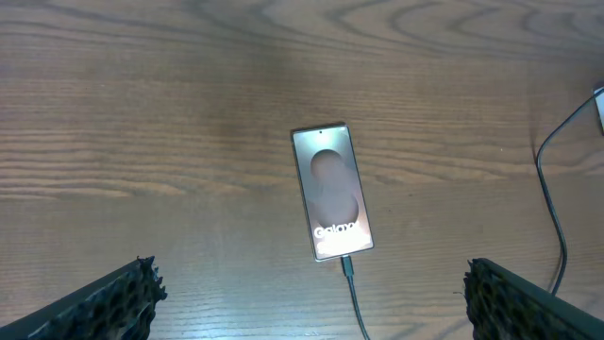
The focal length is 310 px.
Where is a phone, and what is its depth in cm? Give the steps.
Position in the image: (324, 152)
Opposite edges: (317, 126), (345, 254)
Size in the image = sqrt((345 - 317)**2 + (254 - 126)**2) = 131 px
True size ~ 16.3 cm
Depth = focal length * true size / size in the image = 310 * 16.3 / 131 = 38.6 cm
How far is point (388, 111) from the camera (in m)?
0.430
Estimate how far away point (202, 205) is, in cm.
36.2
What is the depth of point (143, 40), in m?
0.384
